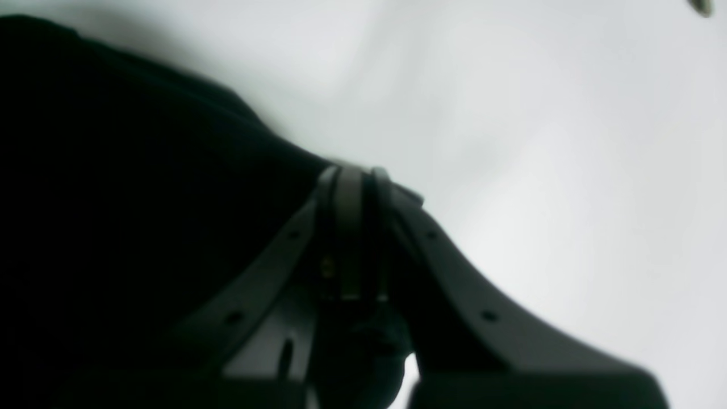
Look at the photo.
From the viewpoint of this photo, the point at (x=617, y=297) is 0.250 m away.
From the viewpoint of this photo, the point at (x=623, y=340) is 0.249 m away.
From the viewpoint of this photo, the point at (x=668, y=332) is 0.255 m away.
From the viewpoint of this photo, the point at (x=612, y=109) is 0.250 m away.
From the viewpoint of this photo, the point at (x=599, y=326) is 0.247 m away.
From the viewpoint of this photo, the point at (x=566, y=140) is 0.246 m away.
